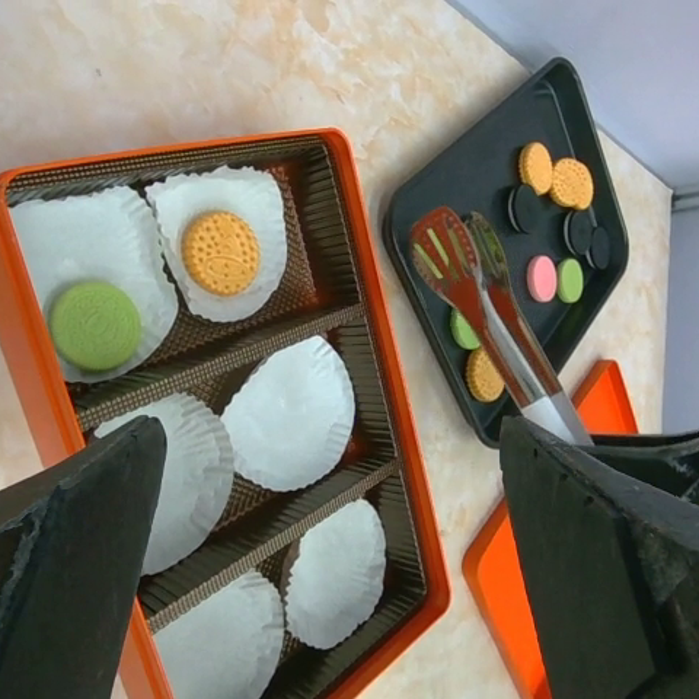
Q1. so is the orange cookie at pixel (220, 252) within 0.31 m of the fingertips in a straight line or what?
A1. Yes

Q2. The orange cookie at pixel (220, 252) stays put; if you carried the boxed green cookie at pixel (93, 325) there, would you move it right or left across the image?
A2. Right

